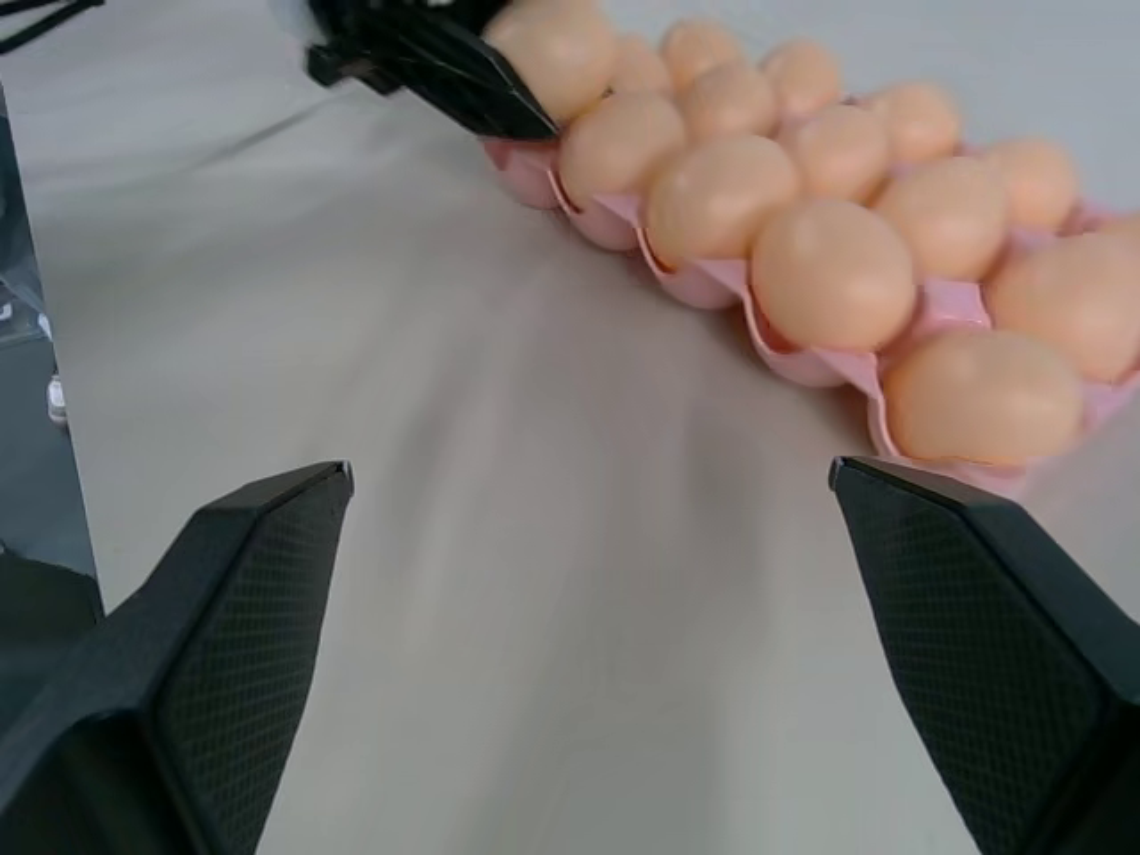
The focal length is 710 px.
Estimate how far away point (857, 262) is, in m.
0.177
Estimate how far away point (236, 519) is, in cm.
7.3
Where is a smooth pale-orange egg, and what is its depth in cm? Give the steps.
Pixel: (832, 268)
Edges: (750, 275), (914, 275)
Span in pixels = 914 - 750 = 164 px
Physical span ≈ 4.1 cm
Depth = focal length · physical span / span in pixels = 710 · 4.1 / 164 = 17.7 cm
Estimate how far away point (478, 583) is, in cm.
17.8
